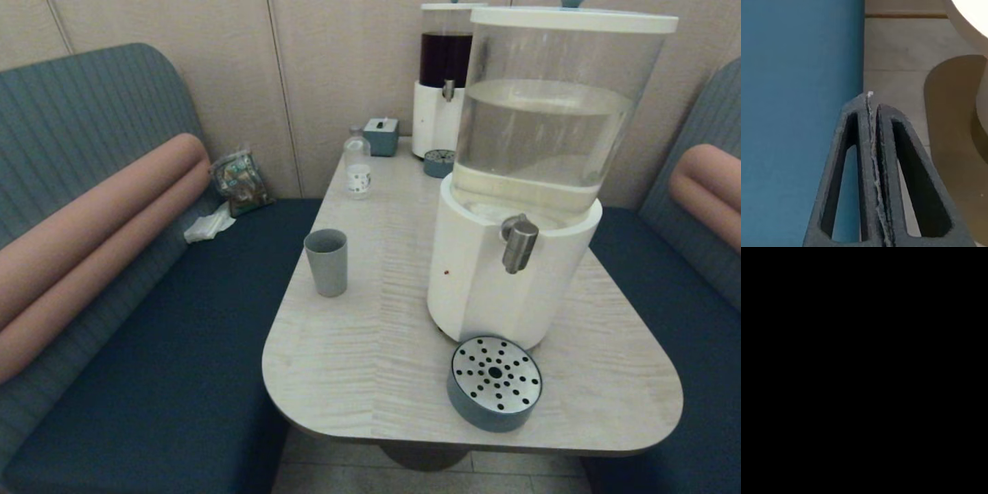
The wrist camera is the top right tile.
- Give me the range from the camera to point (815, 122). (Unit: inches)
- About 26.3 inches.
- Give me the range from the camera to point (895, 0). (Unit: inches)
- About 63.4 inches.
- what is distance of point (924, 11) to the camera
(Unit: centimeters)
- About 164.3 centimeters.
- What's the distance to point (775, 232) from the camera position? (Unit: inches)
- About 21.1 inches.
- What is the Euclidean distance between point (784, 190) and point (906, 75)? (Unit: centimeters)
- About 91.4 centimeters.
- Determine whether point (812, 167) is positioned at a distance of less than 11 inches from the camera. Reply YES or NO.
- NO.
